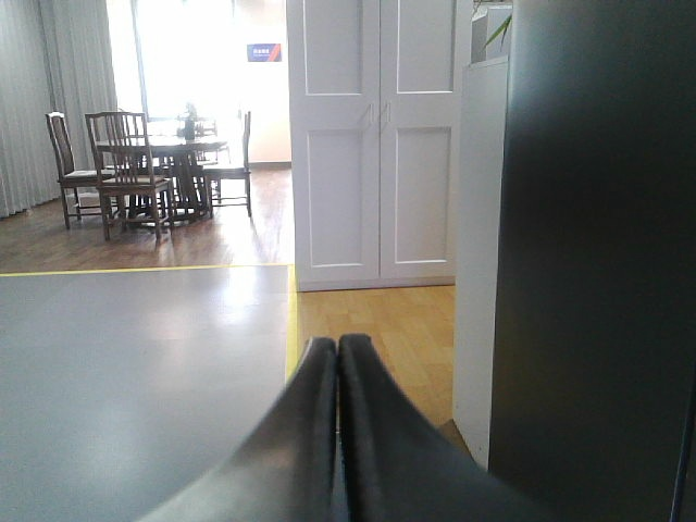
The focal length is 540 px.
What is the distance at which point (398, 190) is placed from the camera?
8.560 feet

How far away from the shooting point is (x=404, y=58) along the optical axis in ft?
7.930

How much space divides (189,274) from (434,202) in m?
1.435

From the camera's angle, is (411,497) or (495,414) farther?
(495,414)

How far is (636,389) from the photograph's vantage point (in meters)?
0.699

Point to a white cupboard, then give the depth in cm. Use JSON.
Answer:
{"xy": [375, 141], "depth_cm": 252.6}

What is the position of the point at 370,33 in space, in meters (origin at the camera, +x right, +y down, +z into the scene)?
(0.145, -0.982, 2.380)

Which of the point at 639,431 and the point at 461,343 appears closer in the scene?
the point at 639,431

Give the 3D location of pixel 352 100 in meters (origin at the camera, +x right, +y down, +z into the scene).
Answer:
(0.070, -0.699, 2.459)

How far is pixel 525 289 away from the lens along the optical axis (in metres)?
1.003

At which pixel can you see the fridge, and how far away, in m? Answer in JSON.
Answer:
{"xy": [599, 273], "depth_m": 0.752}

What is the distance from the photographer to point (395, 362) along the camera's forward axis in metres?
2.002

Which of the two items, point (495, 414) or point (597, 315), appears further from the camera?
point (495, 414)

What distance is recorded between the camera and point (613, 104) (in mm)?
685

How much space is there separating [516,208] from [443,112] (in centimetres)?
160.8

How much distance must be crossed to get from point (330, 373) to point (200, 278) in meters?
2.967

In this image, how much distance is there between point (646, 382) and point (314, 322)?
1.751 meters

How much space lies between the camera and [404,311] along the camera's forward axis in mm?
2428

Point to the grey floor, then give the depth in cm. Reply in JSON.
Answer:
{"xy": [129, 371], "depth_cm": 199.5}

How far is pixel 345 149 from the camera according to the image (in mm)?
2532
